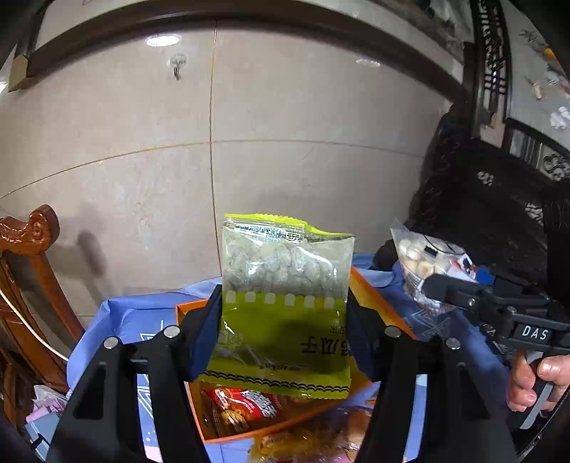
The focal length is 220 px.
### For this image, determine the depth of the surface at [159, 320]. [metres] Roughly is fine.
About 0.39 metres.

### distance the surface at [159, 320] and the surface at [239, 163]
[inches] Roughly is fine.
About 14 inches.

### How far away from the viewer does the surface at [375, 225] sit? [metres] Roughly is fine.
About 0.55 metres.

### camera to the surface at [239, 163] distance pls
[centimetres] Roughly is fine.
About 36 centimetres.

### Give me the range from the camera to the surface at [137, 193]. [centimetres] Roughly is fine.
About 32 centimetres.

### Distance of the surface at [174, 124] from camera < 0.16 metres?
No.

